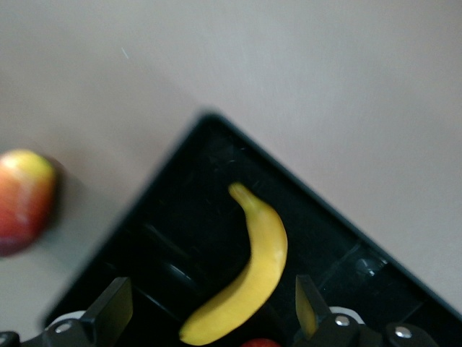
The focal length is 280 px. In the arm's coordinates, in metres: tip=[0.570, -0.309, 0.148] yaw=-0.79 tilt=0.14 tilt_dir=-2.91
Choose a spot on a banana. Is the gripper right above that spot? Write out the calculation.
Banana: at (225, 312)
Where the gripper would land: (233, 204)
Error right in the picture: about -0.009 m
Error up in the picture: about -0.111 m
Picture right, in the arm's axes = (cos(yaw), sin(yaw)) = (cos(-0.79), sin(-0.79)) = (0.704, -0.710)
Picture up, in the arm's axes = (-sin(yaw), cos(yaw)) = (0.710, 0.704)
Move = error right * picture right + error up * picture up = -0.009 * (0.704, -0.710) + (-0.111) * (0.710, 0.704) = (-0.085, -0.072) m
New position = tip + move = (0.570, -0.309) + (-0.085, -0.072) = (0.485, -0.381) m
Distance to move = sqrt((-0.085)^2 + (-0.072)^2) = 0.111 m
Lined up (within 0.02 m)? 0.111 >= 0.02, so no
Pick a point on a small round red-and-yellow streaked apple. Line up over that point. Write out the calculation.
Small round red-and-yellow streaked apple: at (27, 175)
Where the gripper would land: (233, 204)
Error right in the picture: about -0.207 m
Error up in the picture: about 0.041 m
Picture right, in the arm's axes = (cos(yaw), sin(yaw)) = (cos(-0.79), sin(-0.79)) = (0.704, -0.710)
Picture up, in the arm's axes = (-sin(yaw), cos(yaw)) = (0.710, 0.704)
Move = error right * picture right + error up * picture up = -0.207 * (0.704, -0.710) + 0.041 * (0.710, 0.704) = (-0.117, 0.176) m
New position = tip + move = (0.570, -0.309) + (-0.117, 0.176) = (0.453, -0.133) m
Distance to move = sqrt((-0.117)^2 + 0.176^2) = 0.211 m
Lined up to begin with (within 0.02 m)? 0.211 >= 0.02, so no
